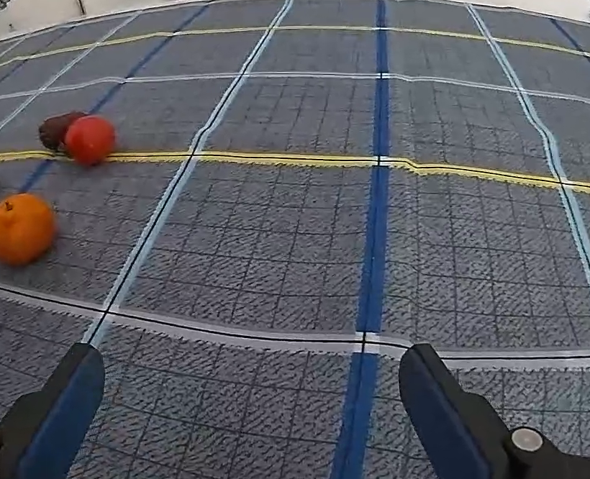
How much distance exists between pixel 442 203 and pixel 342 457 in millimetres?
126

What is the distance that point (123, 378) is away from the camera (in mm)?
148

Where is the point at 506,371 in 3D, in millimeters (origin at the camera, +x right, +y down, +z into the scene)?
(75, 46, 139)

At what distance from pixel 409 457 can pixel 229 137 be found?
0.198 meters

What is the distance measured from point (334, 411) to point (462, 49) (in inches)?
12.66

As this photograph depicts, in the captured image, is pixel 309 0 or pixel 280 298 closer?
pixel 280 298

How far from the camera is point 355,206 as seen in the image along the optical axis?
20.3 centimetres

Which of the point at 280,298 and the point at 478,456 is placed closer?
the point at 478,456

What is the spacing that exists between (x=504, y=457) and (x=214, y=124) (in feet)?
0.803

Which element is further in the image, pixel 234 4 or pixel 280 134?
pixel 234 4

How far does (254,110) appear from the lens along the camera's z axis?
27.5 centimetres

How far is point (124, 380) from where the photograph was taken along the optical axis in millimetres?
147

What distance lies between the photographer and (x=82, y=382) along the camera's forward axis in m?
0.089

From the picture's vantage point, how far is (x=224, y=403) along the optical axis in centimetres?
14.0

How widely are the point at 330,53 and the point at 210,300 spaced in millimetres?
246

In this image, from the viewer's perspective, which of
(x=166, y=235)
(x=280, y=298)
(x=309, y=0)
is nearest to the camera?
(x=280, y=298)

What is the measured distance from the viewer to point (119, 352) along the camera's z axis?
0.156 meters

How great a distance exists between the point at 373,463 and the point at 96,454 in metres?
0.091

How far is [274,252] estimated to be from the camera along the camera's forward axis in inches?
7.40

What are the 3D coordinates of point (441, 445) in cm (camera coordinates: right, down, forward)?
(3.2, 4.4, 8.4)

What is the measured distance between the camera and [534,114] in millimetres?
256

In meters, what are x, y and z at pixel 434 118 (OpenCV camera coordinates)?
(0.086, -0.073, 0.254)

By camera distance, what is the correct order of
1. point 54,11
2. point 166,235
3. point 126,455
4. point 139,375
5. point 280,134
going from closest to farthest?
point 126,455, point 139,375, point 166,235, point 280,134, point 54,11
